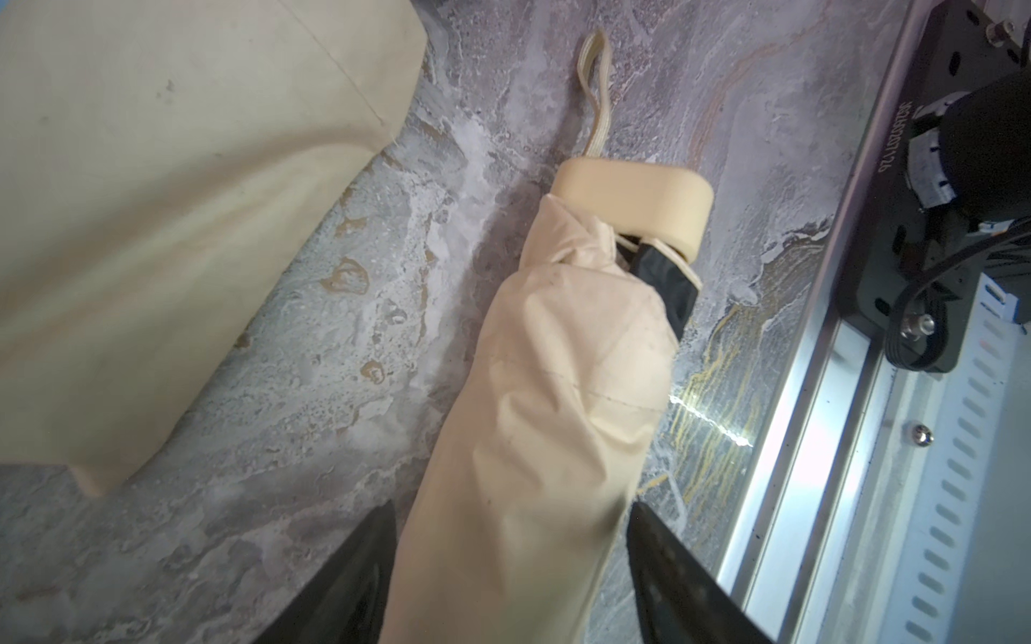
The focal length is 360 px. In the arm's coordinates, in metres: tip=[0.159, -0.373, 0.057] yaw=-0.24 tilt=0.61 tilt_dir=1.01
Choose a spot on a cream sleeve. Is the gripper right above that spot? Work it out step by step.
Cream sleeve: pixel (501, 474)
Where the gripper would land: (512, 520)
Gap right in the image ≈ -0.003 m
Gap up in the image ≈ 0.011 m
Image right, in the arm's axes = (cos(yaw), sin(yaw)) = (cos(-0.24), sin(-0.24)) = (0.971, -0.238)
Image up, in the arm's axes = (-sin(yaw), cos(yaw)) = (0.238, 0.971)
Move = gap right × image right + gap up × image up = -0.003 × (0.971, -0.238) + 0.011 × (0.238, 0.971) = (0.000, 0.011) m
Goal = tip + move = (0.159, -0.373) + (0.000, 0.011) = (0.159, -0.362) m
Length of the move = √(0.000² + 0.011²) = 0.011 m
Lined up (within 0.02 m)? 0.011 < 0.02, so yes
